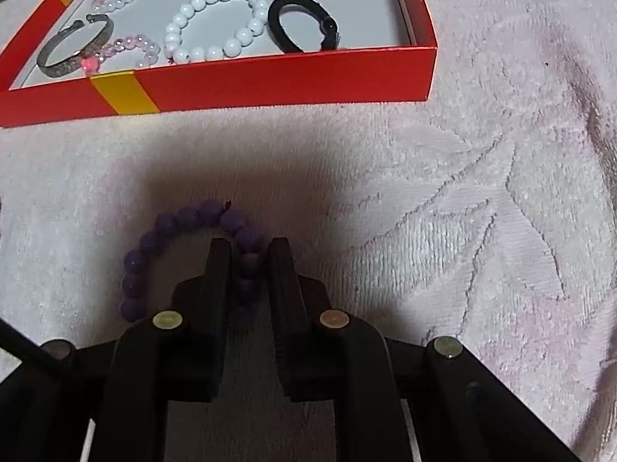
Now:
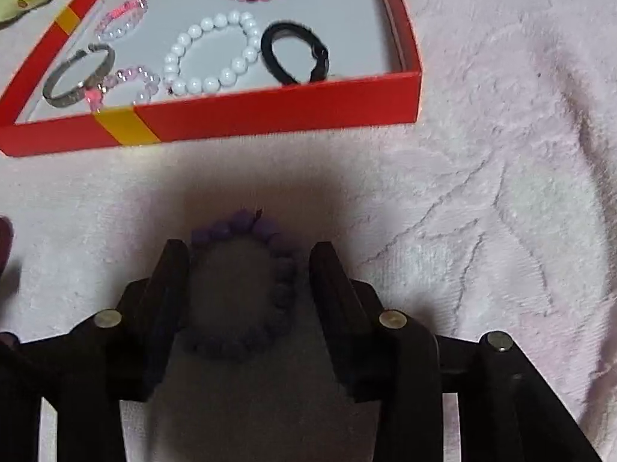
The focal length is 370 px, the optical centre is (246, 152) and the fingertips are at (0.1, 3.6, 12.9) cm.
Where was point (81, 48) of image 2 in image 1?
[78, 18]
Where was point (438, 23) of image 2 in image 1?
[446, 7]
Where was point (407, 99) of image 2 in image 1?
[420, 72]
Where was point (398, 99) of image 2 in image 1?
[411, 71]
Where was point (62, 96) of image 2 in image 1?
[57, 64]
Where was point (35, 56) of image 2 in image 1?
[30, 25]
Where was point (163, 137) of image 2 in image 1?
[162, 106]
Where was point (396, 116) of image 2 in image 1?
[408, 89]
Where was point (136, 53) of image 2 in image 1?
[136, 23]
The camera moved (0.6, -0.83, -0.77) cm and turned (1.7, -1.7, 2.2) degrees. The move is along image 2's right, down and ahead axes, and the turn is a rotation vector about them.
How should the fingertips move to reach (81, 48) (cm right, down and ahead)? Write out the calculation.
Match in image 1: (78, 18)
Lens distortion: too large to triangulate
Estimated depth ≈ 28.0 cm
Right of the camera ≈ -13.8 cm
Down from the camera ≈ -8.8 cm
From the fingertips = (right, down, depth) − fingertips = (-13.8, -8.8, 28.0) − (0.1, 3.6, 12.9) = (-13.9, -12.4, 15.1) cm
Between the fingers? no
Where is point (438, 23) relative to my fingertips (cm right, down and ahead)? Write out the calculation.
Match in image 1: (446, 7)
Lens distortion: too large to triangulate
Estimated depth ≈ 19.1 cm
Right of the camera ≈ 11.5 cm
Down from the camera ≈ -7.8 cm
From the fingertips = (right, down, depth) − fingertips = (11.5, -7.8, 19.1) − (0.1, 3.6, 12.9) = (11.4, -11.4, 6.2) cm
Between the fingers? no
